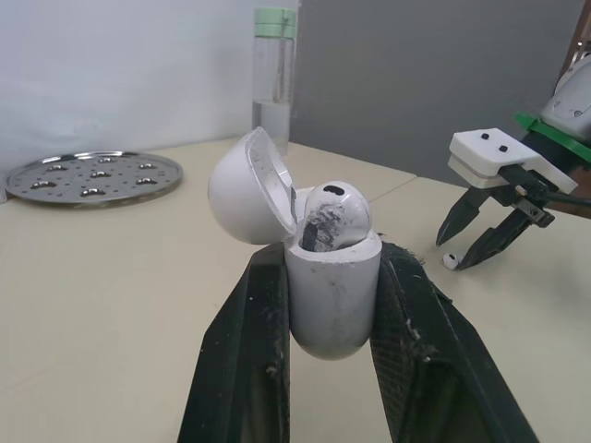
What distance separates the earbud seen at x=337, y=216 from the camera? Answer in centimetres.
Approximately 7.3 centimetres.

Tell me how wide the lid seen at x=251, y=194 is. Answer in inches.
It measures about 0.7 inches.

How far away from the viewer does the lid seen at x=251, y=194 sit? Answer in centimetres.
Looks like 7.2 centimetres.

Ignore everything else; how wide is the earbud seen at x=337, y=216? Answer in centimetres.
I'd say 1.4 centimetres.

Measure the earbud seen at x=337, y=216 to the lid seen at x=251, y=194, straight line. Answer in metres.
Approximately 0.018 metres.

